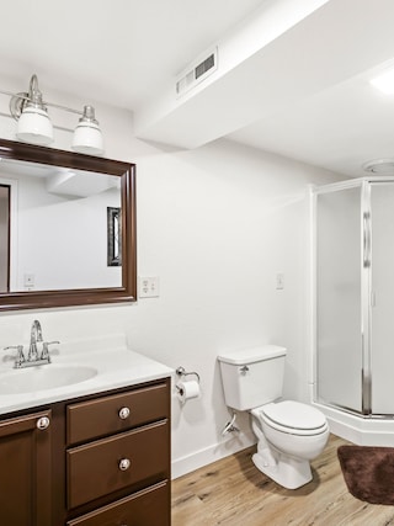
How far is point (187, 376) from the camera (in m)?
2.252
